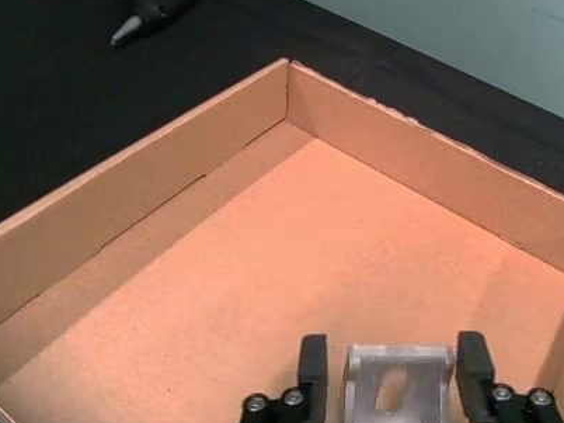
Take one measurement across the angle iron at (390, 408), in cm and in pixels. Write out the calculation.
Actual span ≈ 3.5 cm
Opposite edges: (345, 408), (448, 410)
Span in pixels = √((448 − 345)² + (410 − 408)²) = 103 px
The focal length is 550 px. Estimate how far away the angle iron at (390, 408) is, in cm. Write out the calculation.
Depth = focal length × actual span ÷ span in pixels = 550 × 3.5 ÷ 103 = 18.7 cm
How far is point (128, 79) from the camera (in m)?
0.34
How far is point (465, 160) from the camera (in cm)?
26.9
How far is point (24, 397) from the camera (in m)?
0.19
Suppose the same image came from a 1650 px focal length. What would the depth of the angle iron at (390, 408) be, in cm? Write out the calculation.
Depth = focal length × actual span ÷ span in pixels = 1650 × 3.5 ÷ 103 = 56.1 cm
